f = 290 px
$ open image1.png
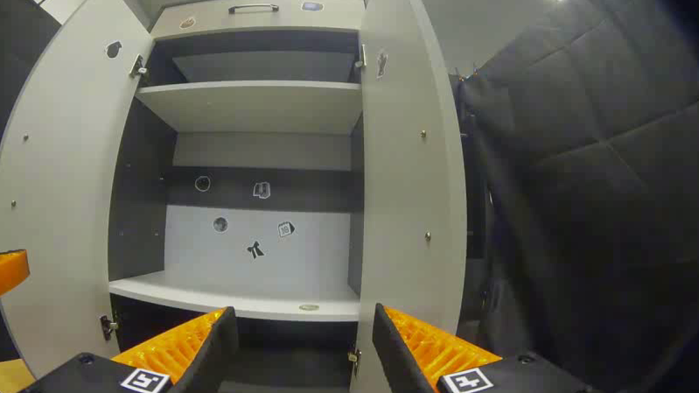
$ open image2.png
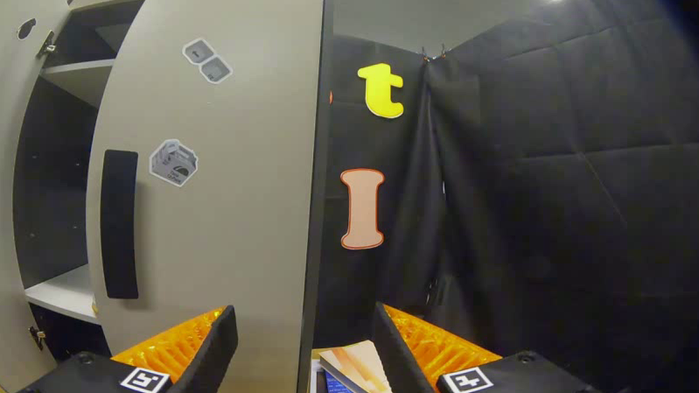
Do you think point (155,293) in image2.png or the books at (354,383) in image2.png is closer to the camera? Point (155,293) in image2.png
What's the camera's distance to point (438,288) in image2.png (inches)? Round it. About 40 inches
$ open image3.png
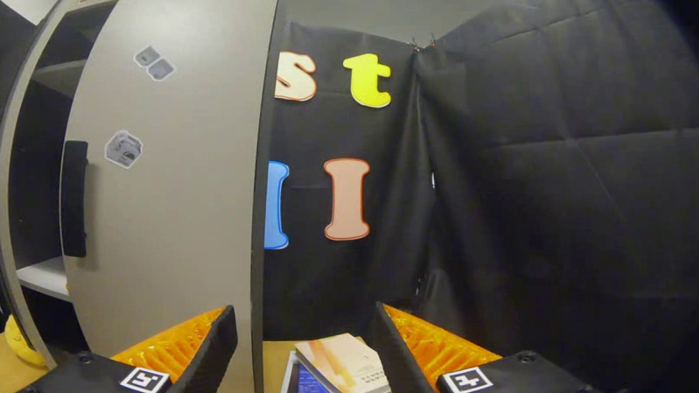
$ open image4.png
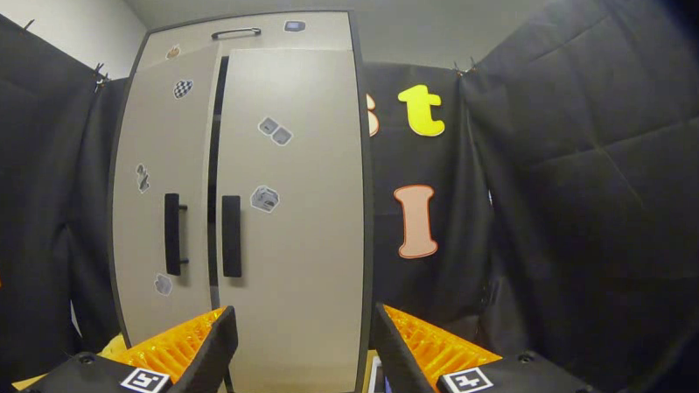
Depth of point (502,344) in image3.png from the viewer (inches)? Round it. About 24 inches
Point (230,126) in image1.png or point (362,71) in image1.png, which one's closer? Point (362,71) in image1.png
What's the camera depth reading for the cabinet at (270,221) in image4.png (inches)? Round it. About 17 inches
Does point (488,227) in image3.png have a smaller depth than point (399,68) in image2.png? Yes
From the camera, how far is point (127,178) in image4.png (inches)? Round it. About 16 inches
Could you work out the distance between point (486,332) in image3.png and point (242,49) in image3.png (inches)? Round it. About 38 inches
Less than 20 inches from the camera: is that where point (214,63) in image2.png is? Yes
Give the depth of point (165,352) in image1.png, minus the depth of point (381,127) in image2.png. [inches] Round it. -39 inches
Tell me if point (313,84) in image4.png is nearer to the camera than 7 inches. No
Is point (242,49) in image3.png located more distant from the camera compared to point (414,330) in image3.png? Yes
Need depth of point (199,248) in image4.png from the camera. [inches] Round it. About 15 inches
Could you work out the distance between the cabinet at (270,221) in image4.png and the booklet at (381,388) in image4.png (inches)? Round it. About 23 inches
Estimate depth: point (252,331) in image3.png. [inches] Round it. About 13 inches
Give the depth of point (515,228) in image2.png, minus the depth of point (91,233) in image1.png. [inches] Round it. 16 inches
